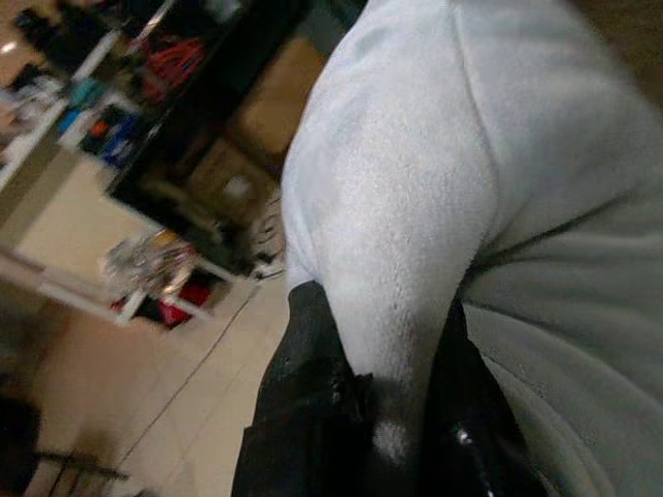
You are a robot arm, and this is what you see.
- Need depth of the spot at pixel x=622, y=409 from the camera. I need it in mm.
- 83 mm
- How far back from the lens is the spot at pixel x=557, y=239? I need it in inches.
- 3.7 in
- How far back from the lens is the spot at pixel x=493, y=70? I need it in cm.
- 8.3 cm
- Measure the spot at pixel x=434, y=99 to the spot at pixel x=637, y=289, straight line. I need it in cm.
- 6.3 cm
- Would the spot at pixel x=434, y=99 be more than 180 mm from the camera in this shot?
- no
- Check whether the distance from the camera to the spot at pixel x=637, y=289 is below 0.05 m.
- no
